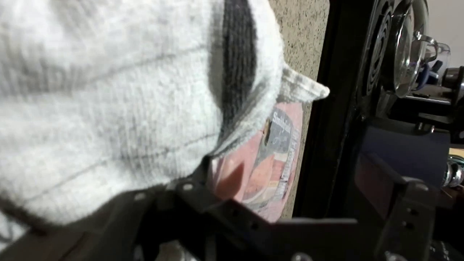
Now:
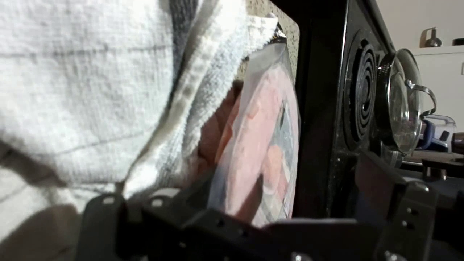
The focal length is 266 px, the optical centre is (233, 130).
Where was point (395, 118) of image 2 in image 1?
[398, 66]
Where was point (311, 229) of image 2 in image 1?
on the gripper
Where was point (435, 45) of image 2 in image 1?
out of view
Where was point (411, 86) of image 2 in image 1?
[419, 37]
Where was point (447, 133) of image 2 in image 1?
[440, 63]
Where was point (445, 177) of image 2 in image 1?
[432, 130]
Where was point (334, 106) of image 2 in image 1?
[354, 78]
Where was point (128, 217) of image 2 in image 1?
on the gripper
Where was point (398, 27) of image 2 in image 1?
out of view
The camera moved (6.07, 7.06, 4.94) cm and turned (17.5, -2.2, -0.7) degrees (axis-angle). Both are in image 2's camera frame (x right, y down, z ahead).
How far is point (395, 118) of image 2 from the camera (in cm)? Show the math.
Match in image 1: (398, 66)
Lens distortion: small
Without the rotation = (398, 66) rotated by (-17.5, 2.2, 0.7) degrees = (408, 150)
Shift in y = 150 - 118 = 32 px
Pixels from centre = 150 - 130 = 20 px
Depth = (focal length * move down - pixels from centre * move ahead) / shift = (266 * 7.06 - 20 * 4.94) / 32 = (1877.96 - 98.8) / 32 = 1779.16 / 32 = 55.6 cm
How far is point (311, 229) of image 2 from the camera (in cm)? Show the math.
Match in image 1: it moves with the camera, so can't triangulate
Depth by eye ≈ 9.2 cm
